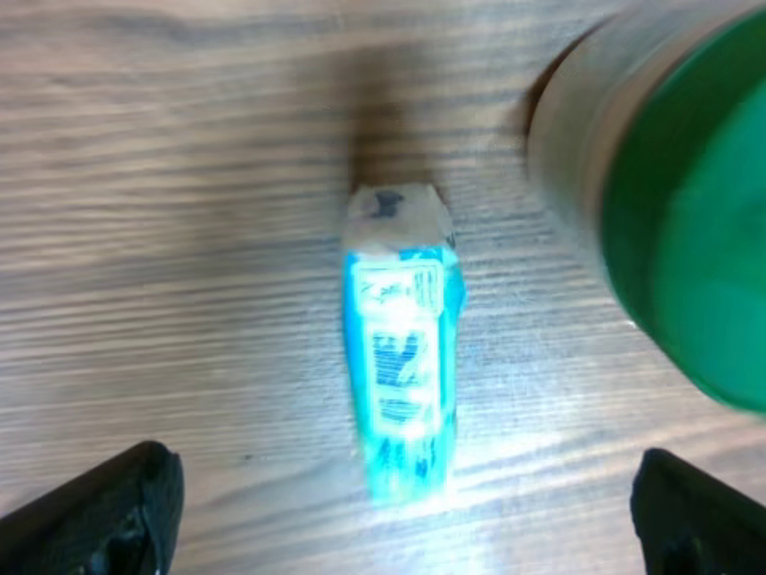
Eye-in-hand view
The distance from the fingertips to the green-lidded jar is 0.07 meters.
